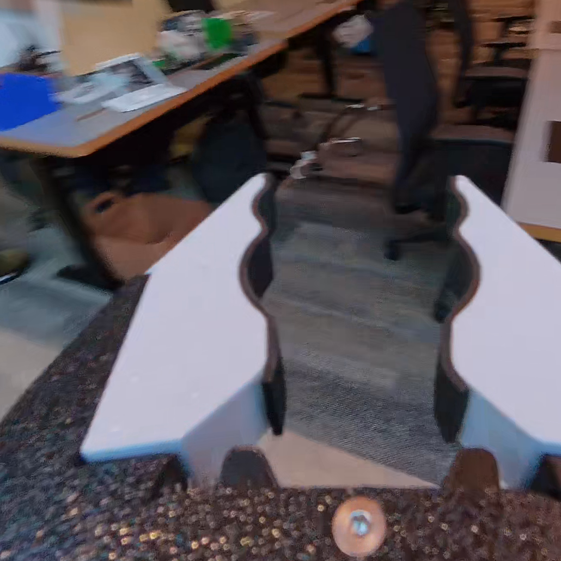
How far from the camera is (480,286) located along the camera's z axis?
85mm

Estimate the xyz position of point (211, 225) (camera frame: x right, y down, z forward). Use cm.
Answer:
(-1.5, -1.4, 11.1)

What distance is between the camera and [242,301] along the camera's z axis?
9.0 cm

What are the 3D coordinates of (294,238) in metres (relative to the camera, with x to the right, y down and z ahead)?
(0.088, -0.214, 2.071)

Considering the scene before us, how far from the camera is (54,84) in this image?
1.815 m

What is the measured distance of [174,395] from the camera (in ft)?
0.247

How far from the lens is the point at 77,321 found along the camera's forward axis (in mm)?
1909

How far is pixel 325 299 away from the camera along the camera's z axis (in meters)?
1.738

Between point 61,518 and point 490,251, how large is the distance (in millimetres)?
86

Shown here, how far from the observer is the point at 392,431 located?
129.4 centimetres

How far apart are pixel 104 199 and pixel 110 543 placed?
2086 mm

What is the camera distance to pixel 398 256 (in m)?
1.816

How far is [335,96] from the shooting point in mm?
3271

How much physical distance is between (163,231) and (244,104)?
88.9 cm

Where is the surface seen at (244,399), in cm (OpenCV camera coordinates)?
(-0.4, 1.8, 7.3)
